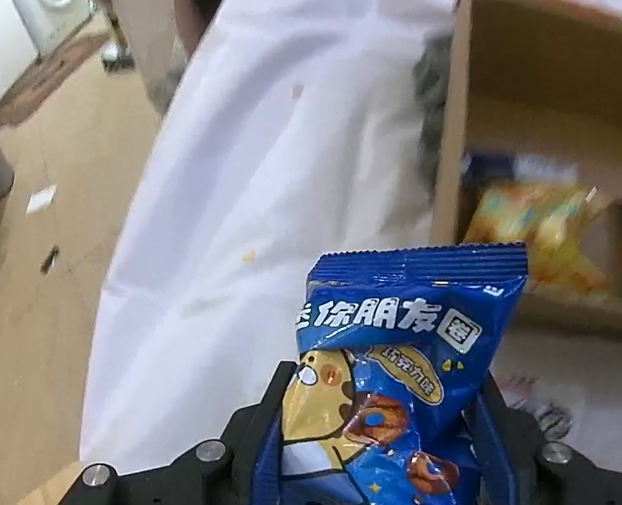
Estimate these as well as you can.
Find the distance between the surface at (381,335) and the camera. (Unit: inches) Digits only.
4.0
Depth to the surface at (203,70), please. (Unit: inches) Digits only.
13.7
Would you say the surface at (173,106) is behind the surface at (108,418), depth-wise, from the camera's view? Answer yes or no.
Yes
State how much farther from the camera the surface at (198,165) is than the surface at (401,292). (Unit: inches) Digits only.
8.3
